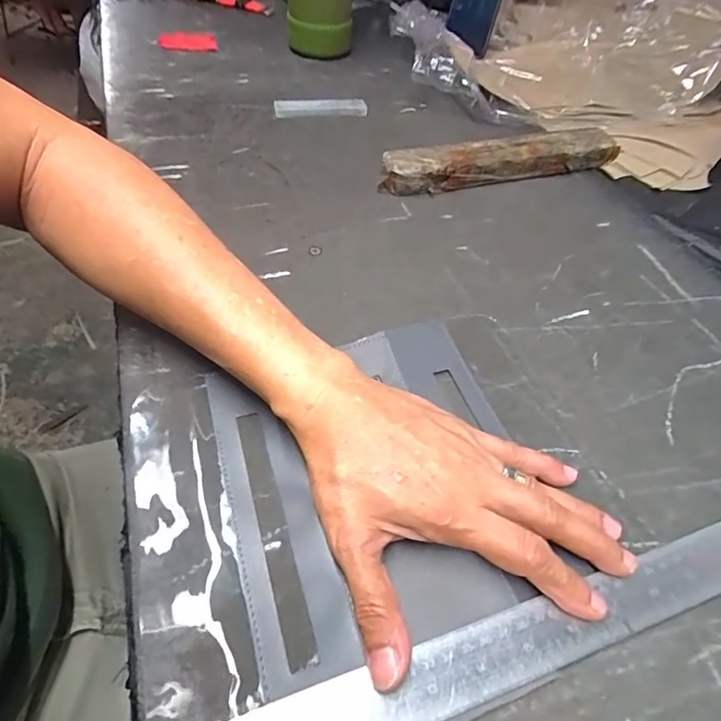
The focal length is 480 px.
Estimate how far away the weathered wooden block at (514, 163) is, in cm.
50.7
